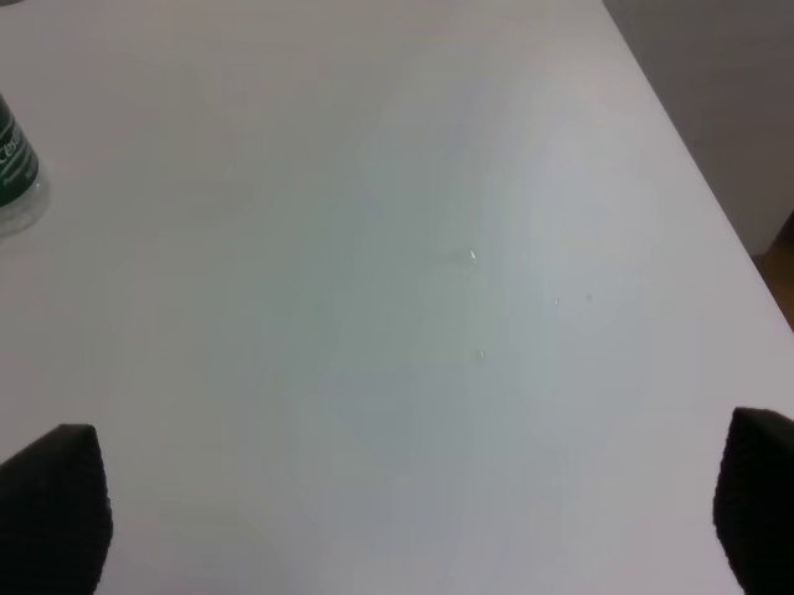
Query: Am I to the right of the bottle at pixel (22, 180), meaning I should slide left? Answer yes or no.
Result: Yes
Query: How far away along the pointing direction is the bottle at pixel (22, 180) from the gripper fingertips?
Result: 343 millimeters
